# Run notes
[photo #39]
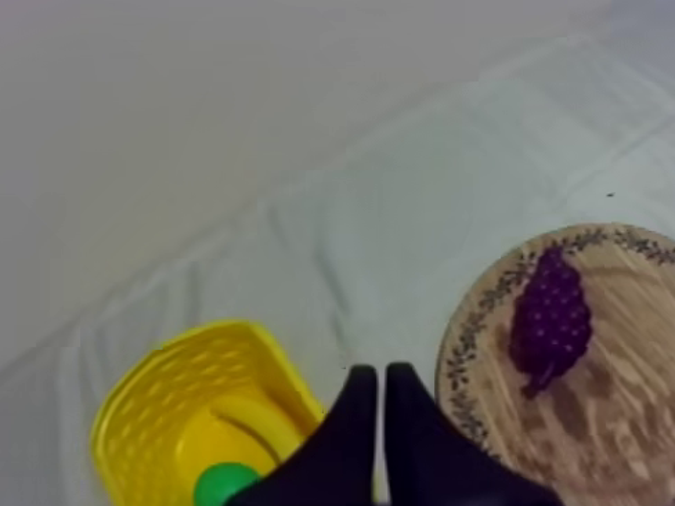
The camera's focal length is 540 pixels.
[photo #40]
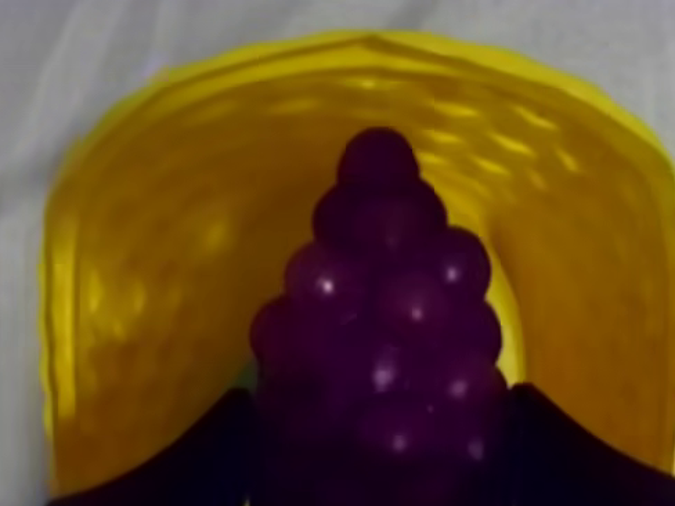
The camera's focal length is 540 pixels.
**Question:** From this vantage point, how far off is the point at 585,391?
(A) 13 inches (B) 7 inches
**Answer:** (B)

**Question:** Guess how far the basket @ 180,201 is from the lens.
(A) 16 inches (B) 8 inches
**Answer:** (B)

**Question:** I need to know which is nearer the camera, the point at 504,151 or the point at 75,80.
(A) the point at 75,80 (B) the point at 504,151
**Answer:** (B)

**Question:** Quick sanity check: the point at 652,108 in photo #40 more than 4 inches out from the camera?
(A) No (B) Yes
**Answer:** (B)

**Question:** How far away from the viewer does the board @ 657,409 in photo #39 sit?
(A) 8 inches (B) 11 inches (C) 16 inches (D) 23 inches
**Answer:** (C)

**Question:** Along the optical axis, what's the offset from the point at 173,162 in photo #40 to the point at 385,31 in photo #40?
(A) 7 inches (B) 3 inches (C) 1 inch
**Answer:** (B)

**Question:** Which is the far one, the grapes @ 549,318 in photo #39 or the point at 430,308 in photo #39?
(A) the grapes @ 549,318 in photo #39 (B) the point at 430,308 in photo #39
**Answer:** (B)

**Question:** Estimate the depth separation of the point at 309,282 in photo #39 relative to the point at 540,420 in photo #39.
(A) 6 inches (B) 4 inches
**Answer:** (A)

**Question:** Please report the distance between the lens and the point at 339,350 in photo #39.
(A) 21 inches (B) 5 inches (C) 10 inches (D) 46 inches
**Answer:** (A)

